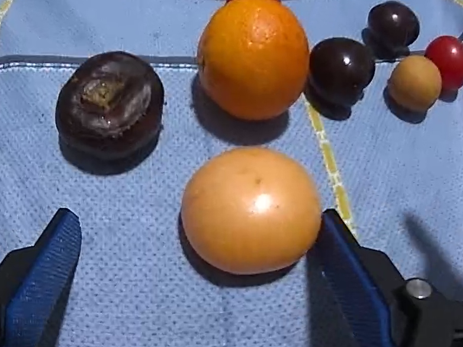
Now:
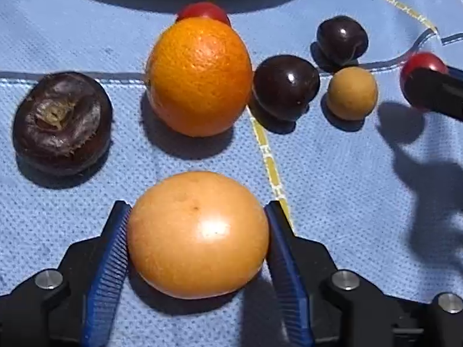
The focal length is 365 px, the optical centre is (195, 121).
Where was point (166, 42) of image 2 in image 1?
[220, 20]
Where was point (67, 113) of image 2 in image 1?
[115, 94]
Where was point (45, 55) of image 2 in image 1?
[91, 40]
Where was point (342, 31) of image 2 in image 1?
[394, 16]
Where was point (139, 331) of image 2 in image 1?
[187, 326]
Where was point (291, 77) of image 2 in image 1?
[346, 59]
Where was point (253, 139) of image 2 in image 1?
[308, 125]
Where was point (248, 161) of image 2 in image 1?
[305, 146]
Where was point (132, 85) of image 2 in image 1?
[182, 69]
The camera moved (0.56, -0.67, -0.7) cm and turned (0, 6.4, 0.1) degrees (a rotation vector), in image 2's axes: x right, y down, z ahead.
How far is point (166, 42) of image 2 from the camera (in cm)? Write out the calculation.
Match in image 1: (220, 20)
Lens distortion: small
With the camera's turn undone = (220, 20) rotated by (0, -6.4, -0.1) degrees = (179, 20)
Shift in y = 20 − 42 = -22 px
Pixels from centre = 20 − 121 = -101 px
Depth = (focal length × move down − pixels from centre × move ahead) ÷ shift = (365 × (-0.67) − (-101) × (-0.7)) ÷ (-22) = (-244.55 − 70.7) ÷ (-22) = -315.25 ÷ (-22) = 14.3 cm
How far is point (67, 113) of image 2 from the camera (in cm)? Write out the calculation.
Match in image 1: (115, 94)
Lens distortion: too large to triangulate
Estimated depth ≈ 13.2 cm
